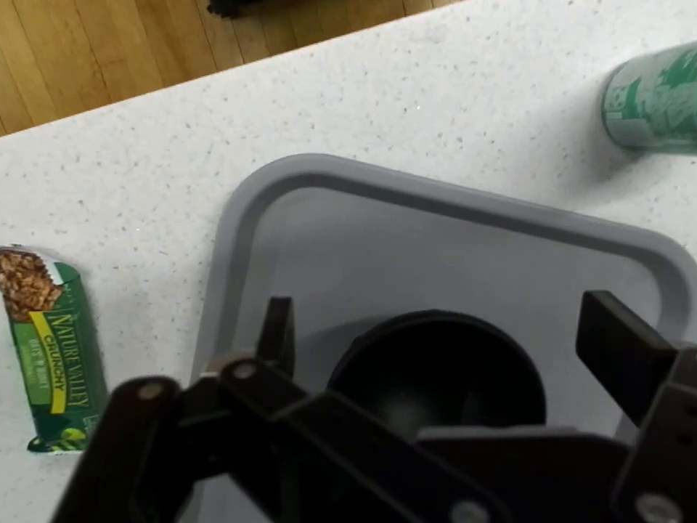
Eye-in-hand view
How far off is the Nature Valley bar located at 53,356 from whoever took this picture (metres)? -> 0.31 metres.
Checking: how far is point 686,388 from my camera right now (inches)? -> 4 inches.
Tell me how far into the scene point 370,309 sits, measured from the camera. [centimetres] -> 33 centimetres.
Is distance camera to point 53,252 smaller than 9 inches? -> No.
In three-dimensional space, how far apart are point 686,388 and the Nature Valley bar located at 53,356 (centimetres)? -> 31 centimetres.
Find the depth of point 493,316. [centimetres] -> 34 centimetres.
